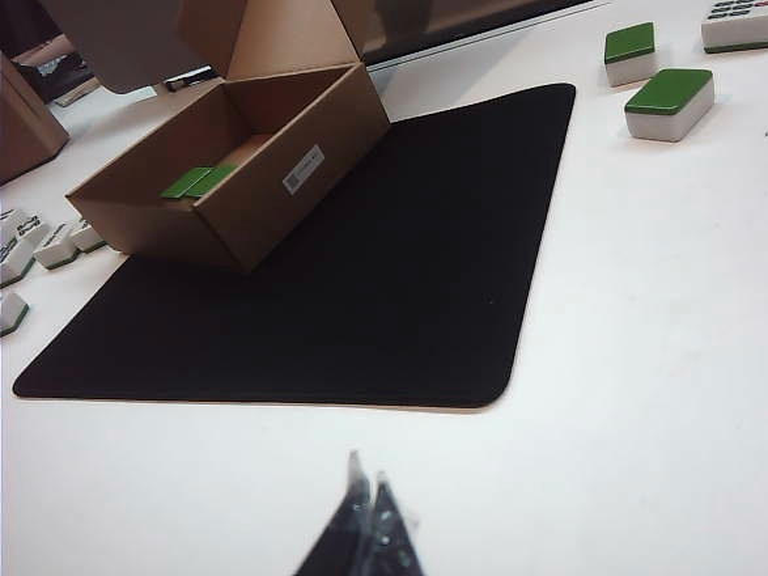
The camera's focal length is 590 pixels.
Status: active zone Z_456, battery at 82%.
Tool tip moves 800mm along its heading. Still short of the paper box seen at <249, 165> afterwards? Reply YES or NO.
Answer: NO
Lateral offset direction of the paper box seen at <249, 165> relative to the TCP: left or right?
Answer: left
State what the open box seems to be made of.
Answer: The open box seems to be made of cardboard.
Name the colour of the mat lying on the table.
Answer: Black
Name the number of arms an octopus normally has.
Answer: Eight
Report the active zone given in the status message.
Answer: Z_456
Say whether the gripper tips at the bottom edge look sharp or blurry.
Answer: Blurry
